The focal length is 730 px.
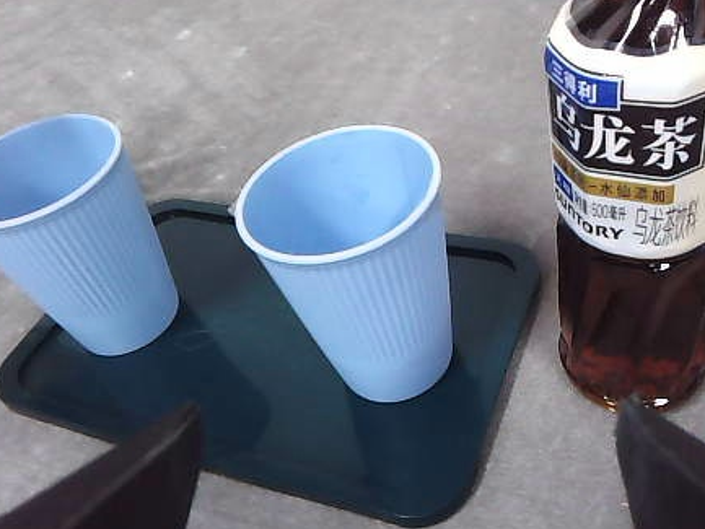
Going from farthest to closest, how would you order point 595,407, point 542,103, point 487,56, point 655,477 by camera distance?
point 487,56 → point 542,103 → point 595,407 → point 655,477

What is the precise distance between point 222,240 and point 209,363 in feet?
0.307

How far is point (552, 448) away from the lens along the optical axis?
30.5cm

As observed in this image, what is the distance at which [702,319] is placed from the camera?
270 millimetres

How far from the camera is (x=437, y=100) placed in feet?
1.643

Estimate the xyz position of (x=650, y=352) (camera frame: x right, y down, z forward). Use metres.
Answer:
(0.114, 0.034, 0.275)

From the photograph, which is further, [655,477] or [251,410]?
[251,410]

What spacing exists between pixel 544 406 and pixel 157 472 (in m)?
0.243

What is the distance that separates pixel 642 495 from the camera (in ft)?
0.352

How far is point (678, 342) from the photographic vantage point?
0.891 feet

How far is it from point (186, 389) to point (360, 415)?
9.2 cm

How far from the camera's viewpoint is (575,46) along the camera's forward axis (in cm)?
19.9

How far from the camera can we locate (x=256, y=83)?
1.867ft

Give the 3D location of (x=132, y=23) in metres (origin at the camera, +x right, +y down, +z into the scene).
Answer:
(-0.202, -0.223, 0.693)

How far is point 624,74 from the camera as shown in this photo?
0.631 ft

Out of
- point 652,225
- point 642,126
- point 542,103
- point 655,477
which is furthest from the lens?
point 542,103

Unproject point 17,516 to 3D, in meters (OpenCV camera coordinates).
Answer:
(-0.038, 0.029, 0.089)

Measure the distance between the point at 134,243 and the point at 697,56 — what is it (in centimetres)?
26.6

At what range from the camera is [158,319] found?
394 mm

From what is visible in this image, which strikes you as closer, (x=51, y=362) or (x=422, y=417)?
(x=422, y=417)

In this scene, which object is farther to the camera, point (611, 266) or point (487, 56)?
point (487, 56)

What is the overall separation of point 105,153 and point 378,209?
0.458 ft

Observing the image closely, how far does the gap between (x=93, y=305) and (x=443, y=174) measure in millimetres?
209
